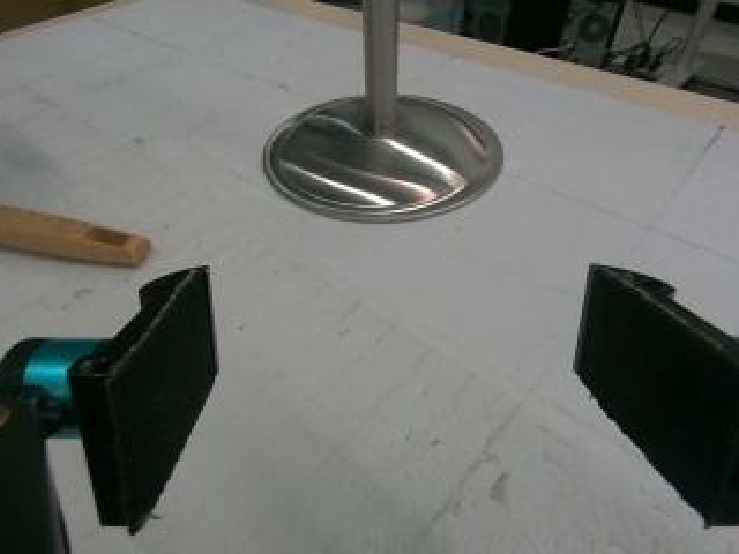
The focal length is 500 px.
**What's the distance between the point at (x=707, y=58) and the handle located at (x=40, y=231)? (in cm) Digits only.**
223

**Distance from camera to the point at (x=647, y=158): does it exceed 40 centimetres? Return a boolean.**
False

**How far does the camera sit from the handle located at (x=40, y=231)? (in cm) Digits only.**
24

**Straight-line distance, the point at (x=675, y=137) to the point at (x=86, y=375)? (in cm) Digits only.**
35

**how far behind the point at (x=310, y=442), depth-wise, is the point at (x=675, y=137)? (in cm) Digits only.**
14

